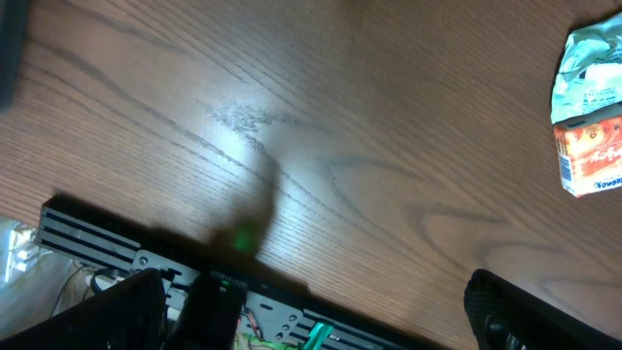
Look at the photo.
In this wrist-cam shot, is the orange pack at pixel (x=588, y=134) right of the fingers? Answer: yep
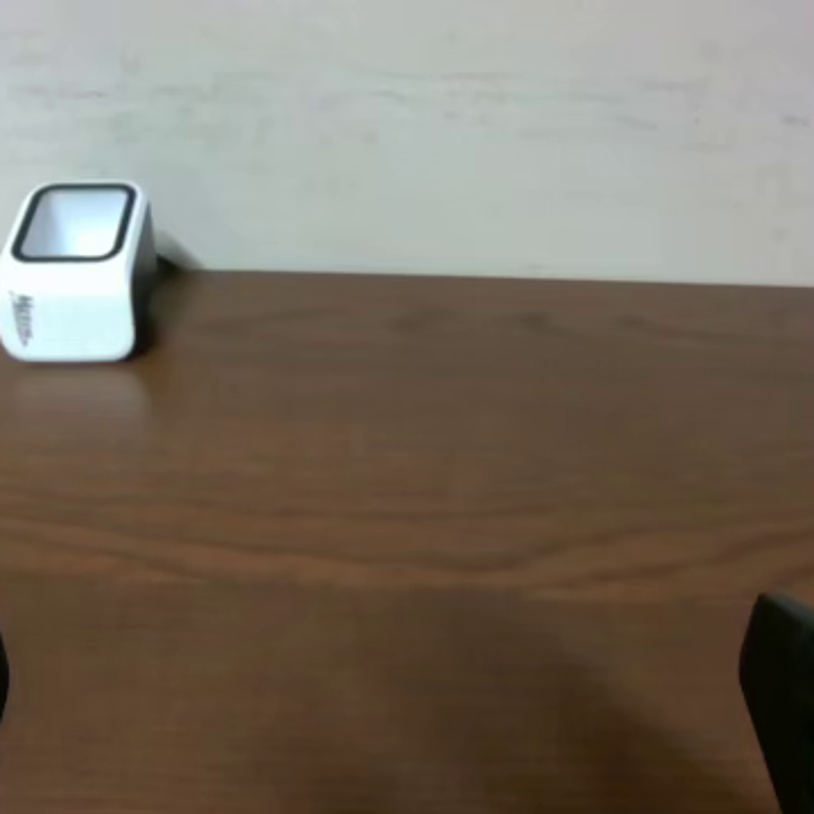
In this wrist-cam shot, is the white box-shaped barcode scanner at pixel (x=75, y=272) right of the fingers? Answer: nope
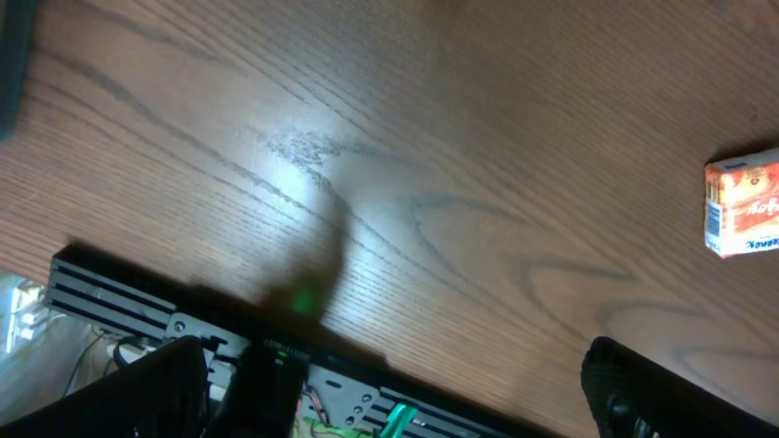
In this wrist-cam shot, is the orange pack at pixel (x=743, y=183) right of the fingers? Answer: yep
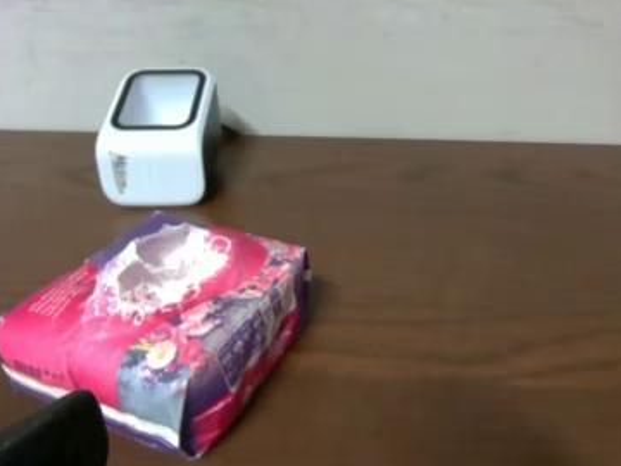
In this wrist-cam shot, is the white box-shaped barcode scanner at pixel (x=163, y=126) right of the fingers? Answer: nope
